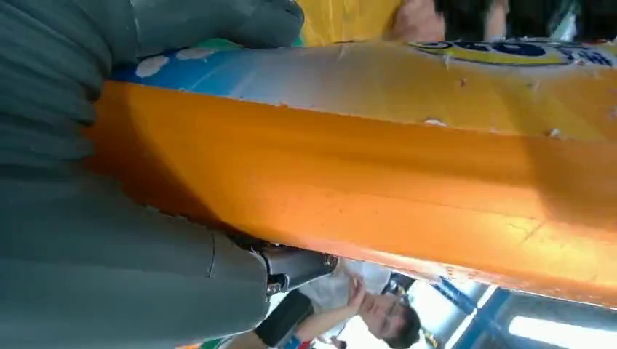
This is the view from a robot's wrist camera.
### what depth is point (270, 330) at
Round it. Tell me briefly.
103 cm from the camera.

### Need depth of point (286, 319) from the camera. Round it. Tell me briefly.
I'd estimate 106 cm.

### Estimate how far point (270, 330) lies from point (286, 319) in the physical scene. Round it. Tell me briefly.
The distance is about 6 cm.

